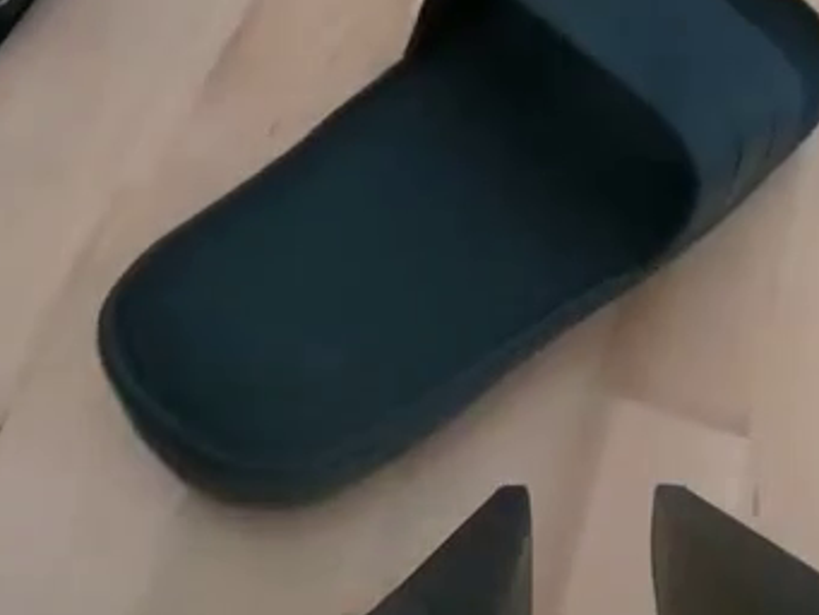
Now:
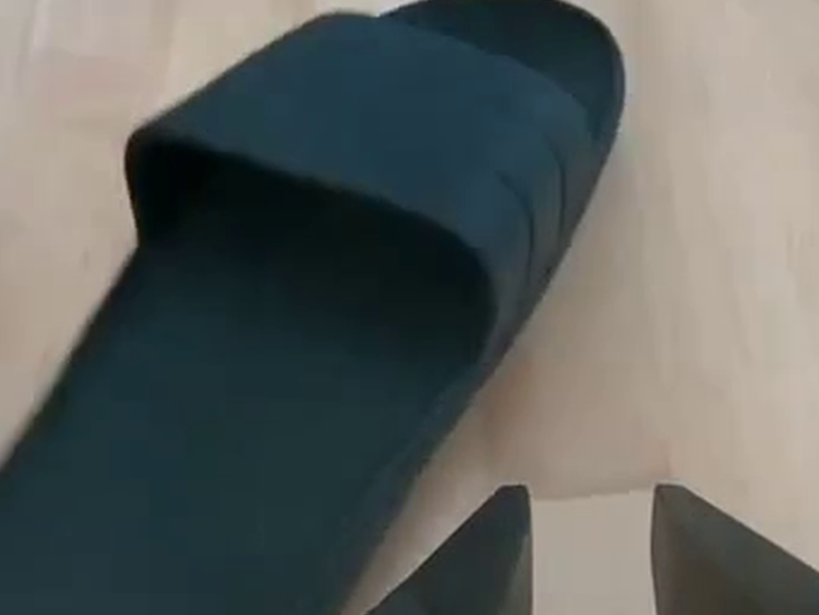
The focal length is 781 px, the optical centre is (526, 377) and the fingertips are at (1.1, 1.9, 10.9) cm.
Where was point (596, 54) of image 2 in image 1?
out of view
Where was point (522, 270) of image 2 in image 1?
[717, 201]
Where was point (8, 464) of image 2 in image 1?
[224, 205]
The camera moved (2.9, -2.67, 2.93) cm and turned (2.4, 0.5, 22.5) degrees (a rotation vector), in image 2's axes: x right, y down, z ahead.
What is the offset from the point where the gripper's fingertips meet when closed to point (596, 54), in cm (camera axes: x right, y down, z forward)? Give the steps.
In image 1: out of view, so can't triangulate
Depth by eye ≈ 22.6 cm
Right of the camera = (x − centre x) × depth ÷ focal length = (596 − 526) × 22.6 ÷ 781 = 2.0 cm
Down from the camera = (y − centre y) × depth ÷ focal length = (54 − 377) × 22.6 ÷ 781 = -9.3 cm
From the fingertips = (right, down, depth) − fingertips = (2.0, -9.3, 22.6) − (1.1, 1.9, 10.9) = (0.9, -11.2, 11.7) cm
Between the fingers? no
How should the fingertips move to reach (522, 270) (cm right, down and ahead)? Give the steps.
In image 1: (717, 201)
Lens distortion: small
Corrected for the turn = (717, 201) rotated by (-2.4, -0.5, -22.5) degrees = (634, 177)
Parallax in x = 634 − 522 = 112 px
Pixels from centre = 634 − 526 = 108 px
Depth = (focal length × move right − pixels from centre × move ahead) ÷ parallax = (781 × 2.9 − 108 × 2.93) ÷ 112 = (2264.9 − 316.44) ÷ 112 = 1948.46 ÷ 112 = 17.4 cm
Right of the camera = (x − centre x) × depth ÷ focal length = (522 − 526) × 17.4 ÷ 781 = -0.1 cm
Down from the camera = (y − centre y) × depth ÷ focal length = (270 − 377) × 17.4 ÷ 781 = -2.4 cm
From the fingertips = (right, down, depth) − fingertips = (-0.1, -2.4, 17.4) − (1.1, 1.9, 10.9) = (-1.2, -4.3, 6.5) cm
Between the fingers? no
